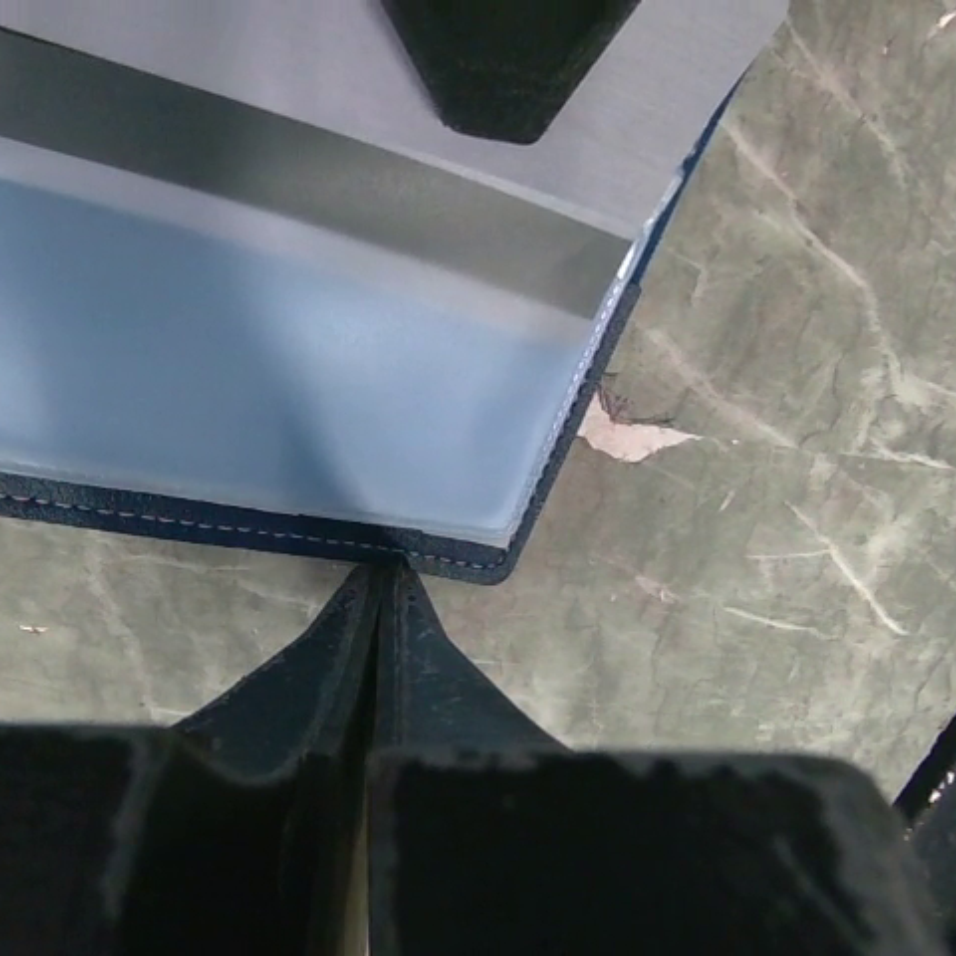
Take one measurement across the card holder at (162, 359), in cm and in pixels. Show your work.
True span ≈ 6.2 cm
Opposite edges: (201, 542), (280, 117)
Apparent span = sqrt((280 - 201)^2 + (542 - 117)^2) = 432 px
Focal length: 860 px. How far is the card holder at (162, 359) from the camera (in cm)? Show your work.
Depth = focal length * true span / apparent span = 860 * 6.2 / 432 = 12.3 cm
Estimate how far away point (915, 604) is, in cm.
18.6
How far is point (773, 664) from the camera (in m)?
0.186
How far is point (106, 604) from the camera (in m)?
0.143
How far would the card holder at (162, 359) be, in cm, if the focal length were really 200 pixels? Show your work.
Depth = focal length * true span / apparent span = 200 * 6.2 / 432 = 2.9 cm
